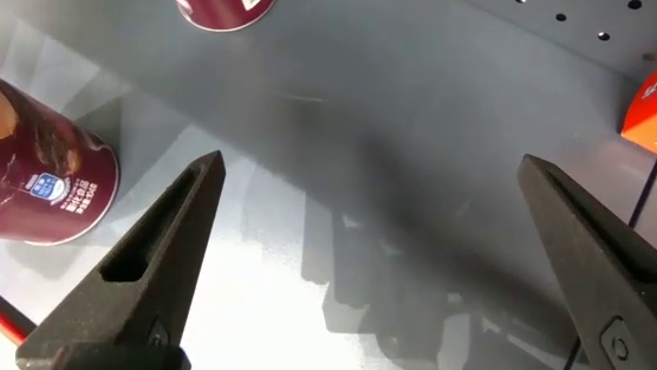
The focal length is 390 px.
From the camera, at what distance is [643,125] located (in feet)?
0.615

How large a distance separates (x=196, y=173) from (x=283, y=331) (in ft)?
0.399

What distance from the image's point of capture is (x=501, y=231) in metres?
0.203

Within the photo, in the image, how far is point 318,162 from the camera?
8.97 inches

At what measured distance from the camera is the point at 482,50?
23.4 centimetres

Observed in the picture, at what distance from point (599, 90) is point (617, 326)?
0.644 ft

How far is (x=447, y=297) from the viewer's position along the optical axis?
200 mm

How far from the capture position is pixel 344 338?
0.655 ft

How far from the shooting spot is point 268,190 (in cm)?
22.6

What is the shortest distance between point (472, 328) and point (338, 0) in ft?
0.705

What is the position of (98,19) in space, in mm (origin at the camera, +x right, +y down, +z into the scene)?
(-162, -117, 277)

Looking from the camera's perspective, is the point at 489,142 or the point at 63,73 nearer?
the point at 489,142

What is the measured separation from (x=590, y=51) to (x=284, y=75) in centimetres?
18.7

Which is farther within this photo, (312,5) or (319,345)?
(312,5)

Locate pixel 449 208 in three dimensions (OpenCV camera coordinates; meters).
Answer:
(0.067, 0.013, 0.211)

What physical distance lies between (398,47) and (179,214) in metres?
0.192

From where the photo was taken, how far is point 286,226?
218 millimetres

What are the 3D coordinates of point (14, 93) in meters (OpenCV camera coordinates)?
(-0.138, -0.040, 0.174)

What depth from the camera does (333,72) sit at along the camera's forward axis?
0.242 metres

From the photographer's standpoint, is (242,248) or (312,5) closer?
(242,248)

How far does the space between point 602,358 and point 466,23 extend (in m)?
0.215
